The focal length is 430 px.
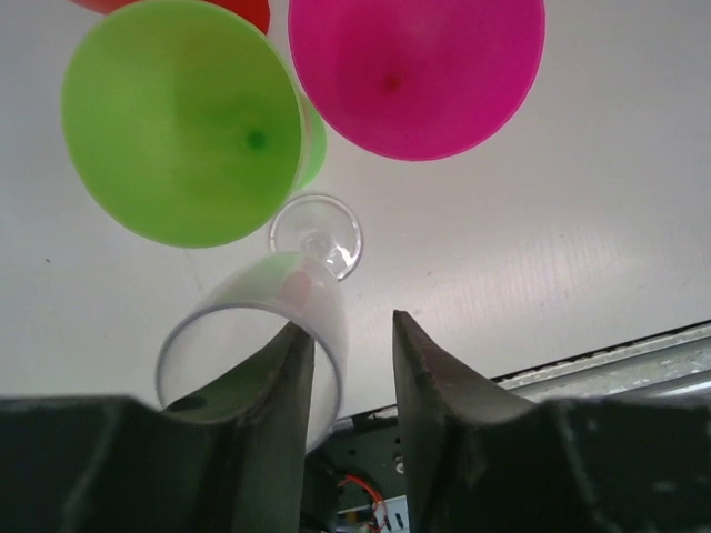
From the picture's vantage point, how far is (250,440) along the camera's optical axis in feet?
0.213

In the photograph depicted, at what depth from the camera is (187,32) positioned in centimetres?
15.4

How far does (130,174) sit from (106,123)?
0.021 metres

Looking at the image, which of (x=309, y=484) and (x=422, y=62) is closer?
(x=422, y=62)

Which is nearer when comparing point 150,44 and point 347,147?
point 150,44

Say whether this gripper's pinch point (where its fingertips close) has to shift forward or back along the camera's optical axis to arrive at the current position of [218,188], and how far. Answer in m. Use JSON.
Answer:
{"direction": "forward", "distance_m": 0.063}

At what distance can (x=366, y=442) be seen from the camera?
1.187ft

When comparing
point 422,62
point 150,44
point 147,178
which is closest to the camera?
point 150,44

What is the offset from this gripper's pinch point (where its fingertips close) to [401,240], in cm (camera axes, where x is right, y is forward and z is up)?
(3.4, 17.6, 3.9)

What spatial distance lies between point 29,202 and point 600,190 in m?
0.424

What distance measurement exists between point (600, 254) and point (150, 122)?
0.313 m

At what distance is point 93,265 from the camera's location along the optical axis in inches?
13.03

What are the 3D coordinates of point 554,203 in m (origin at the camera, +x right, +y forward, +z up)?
(0.145, 0.318, 0.047)

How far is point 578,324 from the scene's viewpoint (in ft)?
1.121

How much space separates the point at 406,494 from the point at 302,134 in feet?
1.101

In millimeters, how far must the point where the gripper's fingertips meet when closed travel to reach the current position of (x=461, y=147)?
71

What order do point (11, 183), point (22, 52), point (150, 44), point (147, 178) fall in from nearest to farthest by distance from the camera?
point (150, 44) < point (147, 178) < point (22, 52) < point (11, 183)

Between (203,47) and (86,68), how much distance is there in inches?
1.69

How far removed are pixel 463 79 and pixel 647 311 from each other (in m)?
0.261

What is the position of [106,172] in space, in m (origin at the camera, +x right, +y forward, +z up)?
(-0.094, 0.159, 0.035)

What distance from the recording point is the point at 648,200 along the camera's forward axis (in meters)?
0.317

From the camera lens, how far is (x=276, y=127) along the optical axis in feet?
0.784

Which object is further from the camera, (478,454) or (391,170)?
(391,170)

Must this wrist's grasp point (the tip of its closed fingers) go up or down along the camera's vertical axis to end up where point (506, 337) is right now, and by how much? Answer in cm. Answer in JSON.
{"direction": "down", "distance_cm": 3.7}

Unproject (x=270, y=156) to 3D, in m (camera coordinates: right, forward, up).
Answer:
(-0.050, 0.245, 0.063)

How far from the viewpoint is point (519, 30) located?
0.490 ft

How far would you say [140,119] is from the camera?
0.594ft
